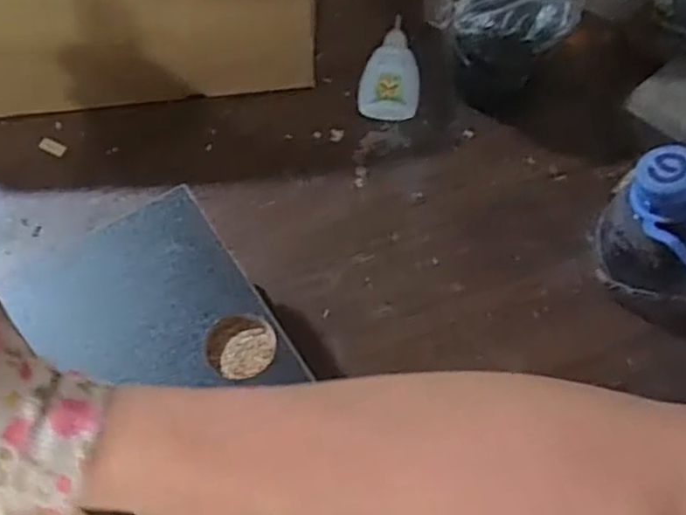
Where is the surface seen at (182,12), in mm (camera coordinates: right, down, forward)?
(-101, -152, 440)

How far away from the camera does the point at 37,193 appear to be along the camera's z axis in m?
0.484

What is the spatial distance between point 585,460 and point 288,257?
273 mm

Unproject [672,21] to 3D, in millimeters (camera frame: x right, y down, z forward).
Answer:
(220, -158, 496)

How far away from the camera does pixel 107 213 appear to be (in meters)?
0.470

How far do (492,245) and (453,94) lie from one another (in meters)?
0.118

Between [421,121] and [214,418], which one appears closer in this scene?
[214,418]

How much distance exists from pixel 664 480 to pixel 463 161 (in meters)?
0.310

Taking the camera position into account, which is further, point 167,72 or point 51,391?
point 167,72

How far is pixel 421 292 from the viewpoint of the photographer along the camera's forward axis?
449mm

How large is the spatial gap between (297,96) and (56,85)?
0.170 metres

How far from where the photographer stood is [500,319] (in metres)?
0.446

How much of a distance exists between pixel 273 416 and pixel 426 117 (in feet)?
1.067

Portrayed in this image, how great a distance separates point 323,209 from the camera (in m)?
0.483

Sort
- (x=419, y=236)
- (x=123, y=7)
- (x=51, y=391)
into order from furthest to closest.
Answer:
(x=419, y=236) > (x=123, y=7) > (x=51, y=391)

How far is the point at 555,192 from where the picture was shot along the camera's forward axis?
0.493 metres

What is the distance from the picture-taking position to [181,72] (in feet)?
1.594

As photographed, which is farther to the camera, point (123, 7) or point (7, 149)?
point (7, 149)

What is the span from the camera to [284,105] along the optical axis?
1.704 ft

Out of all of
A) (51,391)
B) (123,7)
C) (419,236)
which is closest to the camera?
(51,391)

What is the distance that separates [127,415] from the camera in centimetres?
21.9

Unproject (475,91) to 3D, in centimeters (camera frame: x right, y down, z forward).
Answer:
(9.3, -11.7, 50.9)

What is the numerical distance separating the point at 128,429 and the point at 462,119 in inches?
14.25
